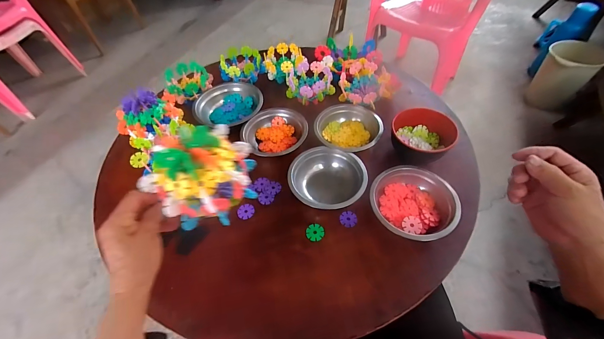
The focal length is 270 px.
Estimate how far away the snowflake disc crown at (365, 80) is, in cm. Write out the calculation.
Edge pixels: (338, 84), (400, 84)
Physical size ≈ 15.4 cm
Size in the image = 400 - 338 = 62 px
Depth = focal length * physical size / size in the image = 270 * 15.4 / 62 = 67.1 cm
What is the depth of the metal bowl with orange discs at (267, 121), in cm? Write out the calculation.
Edge pixels: (240, 132), (308, 132)
Physical size ≈ 15.3 cm
Size in the image = 308 - 240 = 68 px
Depth = focal length * physical size / size in the image = 270 * 15.3 / 68 = 60.8 cm
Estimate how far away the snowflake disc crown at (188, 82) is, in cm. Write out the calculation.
Edge pixels: (164, 79), (213, 79)
Physical size ≈ 12.5 cm
Size in the image = 213 - 164 = 49 px
Depth = focal length * physical size / size in the image = 270 * 12.5 / 49 = 68.9 cm
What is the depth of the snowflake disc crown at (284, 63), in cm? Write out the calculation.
Edge pixels: (298, 46), (268, 79)
Physical size ≈ 12.2 cm
Size in the image = sqrt((298 - 268)^2 + (79 - 46)^2) = 45 px
Depth = focal length * physical size / size in the image = 270 * 12.2 / 45 = 73.2 cm
